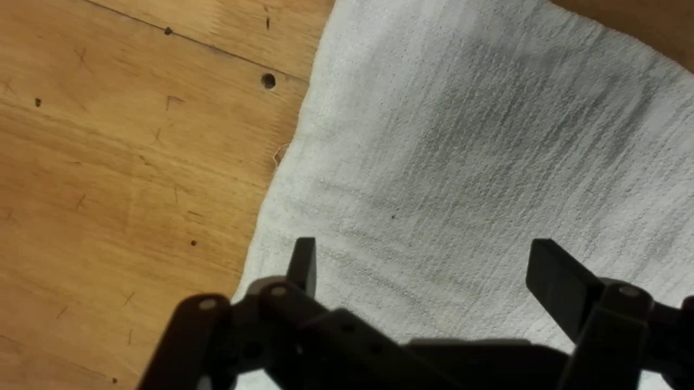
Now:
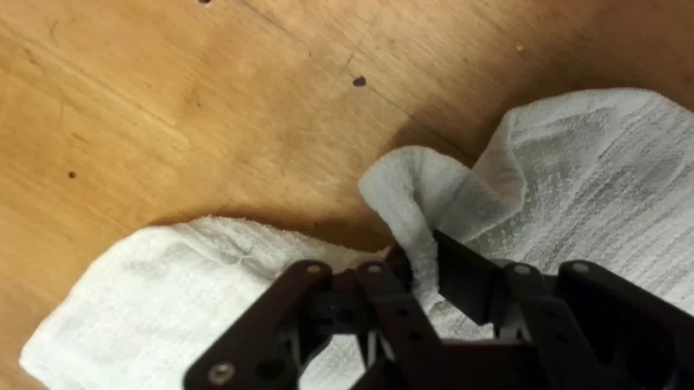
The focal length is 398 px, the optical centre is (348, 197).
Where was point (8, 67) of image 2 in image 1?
[129, 172]
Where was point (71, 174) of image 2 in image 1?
[193, 242]
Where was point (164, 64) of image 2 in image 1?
[248, 142]
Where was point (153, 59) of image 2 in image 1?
[239, 140]
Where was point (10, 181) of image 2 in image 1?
[146, 258]
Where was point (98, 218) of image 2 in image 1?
[221, 271]
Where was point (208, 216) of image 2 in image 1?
hidden
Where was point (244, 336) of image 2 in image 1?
on the gripper
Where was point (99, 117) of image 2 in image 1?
[206, 193]
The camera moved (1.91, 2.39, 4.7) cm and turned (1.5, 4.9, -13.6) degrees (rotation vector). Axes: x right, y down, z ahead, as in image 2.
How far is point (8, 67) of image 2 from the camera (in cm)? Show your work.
Same point in image 1: (129, 172)
Lens distortion: small
Corrected for the turn = (129, 172) rotated by (-1.5, -4.9, 13.6) degrees = (95, 124)
Disparity in x = 95 - 8 = 87 px
Pixels from centre = 95 - 348 = -253 px
Depth = (focal length × move right - pixels from centre × move ahead) / disparity = (398 × 1.91 - (-253) × 4.7) / 87 = (760.18 - (-1189.1)) / 87 = 1949.28 / 87 = 22.4 cm
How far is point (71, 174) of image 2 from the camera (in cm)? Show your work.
Same point in image 1: (193, 242)
Lens distortion: small
Corrected for the turn = (193, 242) rotated by (-1.5, -4.9, 13.6) degrees = (144, 211)
Disparity in x = 144 - 71 = 73 px
Pixels from centre = 144 - 348 = -204 px
Depth = (focal length × move right - pixels from centre × move ahead) / disparity = (398 × 1.91 - (-204) × 4.7) / 73 = (760.18 - (-958.8)) / 73 = 1718.98 / 73 = 23.5 cm
